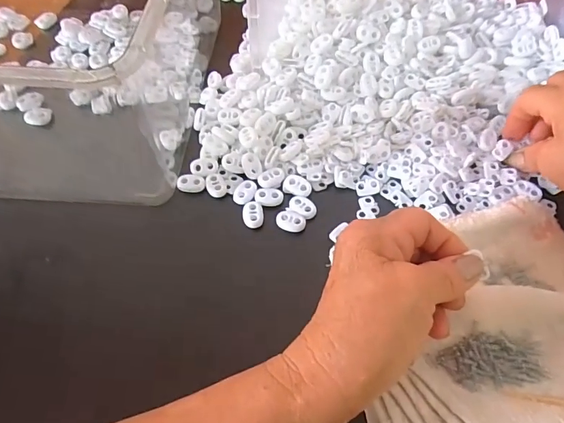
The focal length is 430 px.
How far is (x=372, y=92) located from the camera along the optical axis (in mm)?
372

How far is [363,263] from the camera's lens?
20.6 centimetres

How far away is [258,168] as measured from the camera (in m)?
0.349

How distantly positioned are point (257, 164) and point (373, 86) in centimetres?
12.6

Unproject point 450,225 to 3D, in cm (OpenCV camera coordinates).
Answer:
(12.2, 1.0, 30.0)

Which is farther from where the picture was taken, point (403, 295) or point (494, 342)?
point (494, 342)

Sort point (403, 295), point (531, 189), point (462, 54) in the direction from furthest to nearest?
point (462, 54) > point (531, 189) > point (403, 295)

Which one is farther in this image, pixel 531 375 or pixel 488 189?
pixel 488 189

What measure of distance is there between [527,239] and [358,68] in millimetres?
203

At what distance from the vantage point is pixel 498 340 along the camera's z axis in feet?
0.816

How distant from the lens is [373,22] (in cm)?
39.4

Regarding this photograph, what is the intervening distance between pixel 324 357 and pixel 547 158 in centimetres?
21.0

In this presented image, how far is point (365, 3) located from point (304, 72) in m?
0.091

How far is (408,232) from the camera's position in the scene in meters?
0.230

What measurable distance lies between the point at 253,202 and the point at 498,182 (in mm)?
198

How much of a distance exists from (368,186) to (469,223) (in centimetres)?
8.2

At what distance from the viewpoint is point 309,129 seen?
0.370 metres

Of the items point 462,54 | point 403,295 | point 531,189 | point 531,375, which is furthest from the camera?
point 462,54

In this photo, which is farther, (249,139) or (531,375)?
(249,139)

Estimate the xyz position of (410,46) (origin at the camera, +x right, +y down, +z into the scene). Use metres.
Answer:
(0.118, -0.152, 0.385)

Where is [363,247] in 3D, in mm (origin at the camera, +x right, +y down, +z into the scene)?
(41, 18, 211)

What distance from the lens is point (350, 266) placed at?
21.0 cm

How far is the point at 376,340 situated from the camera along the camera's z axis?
0.622 feet
